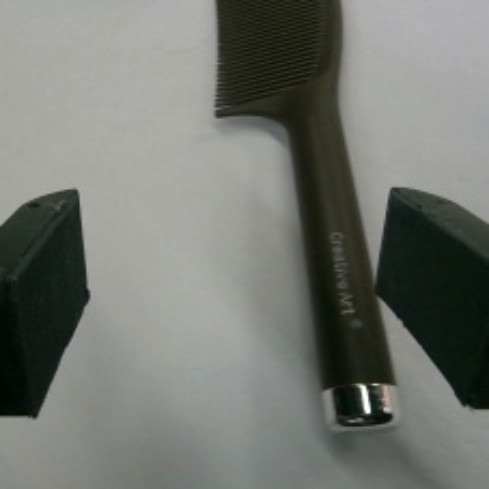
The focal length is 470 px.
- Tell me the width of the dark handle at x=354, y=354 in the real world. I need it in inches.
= 0.6
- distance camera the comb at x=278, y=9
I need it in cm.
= 19.5
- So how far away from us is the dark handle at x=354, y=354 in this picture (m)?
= 0.120
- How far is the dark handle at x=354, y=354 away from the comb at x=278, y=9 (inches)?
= 5.7
